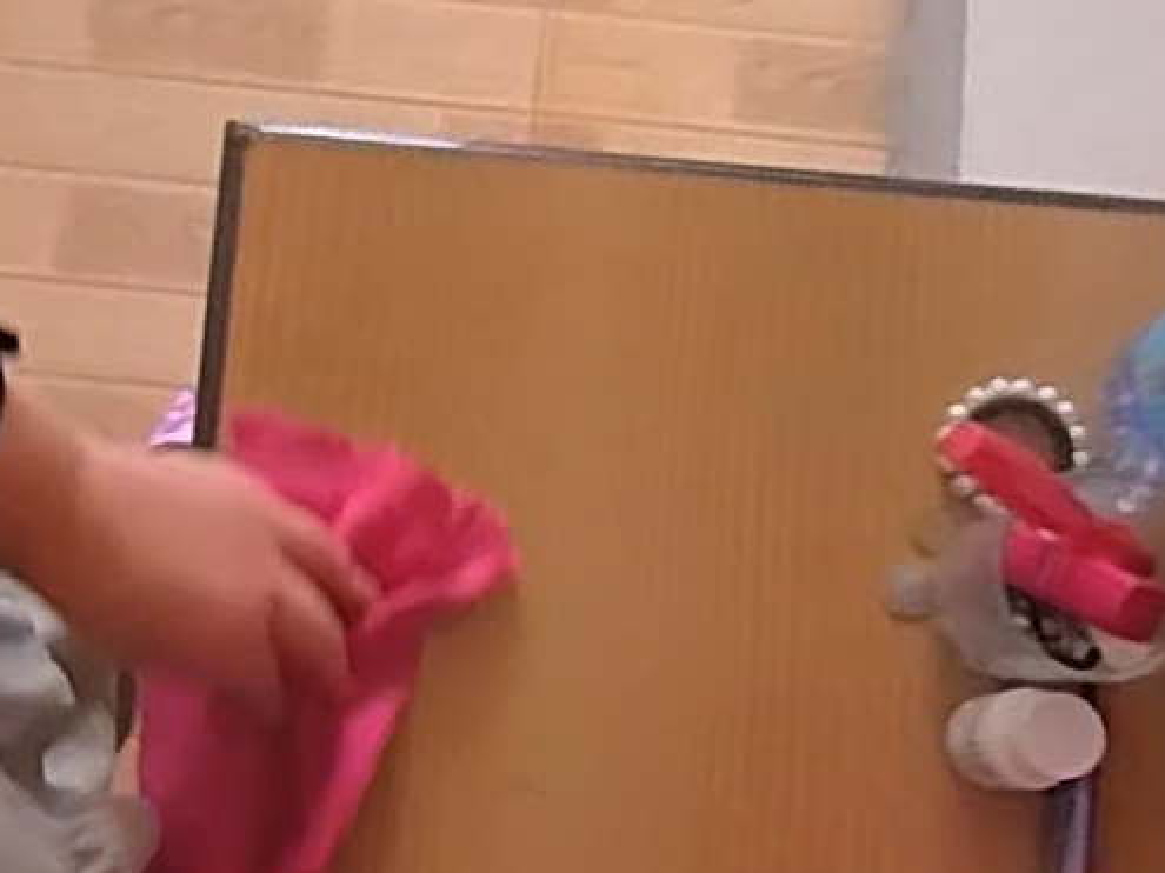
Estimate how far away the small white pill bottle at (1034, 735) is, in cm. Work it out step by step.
Endpoints: (944, 742), (1107, 742)
Actual span: about 6.1 cm
Apparent span = 1107 - 944 = 163 px
Focal length: about 1520 px
Depth = focal length * actual span / apparent span = 1520 * 6.1 / 163 = 56.9 cm
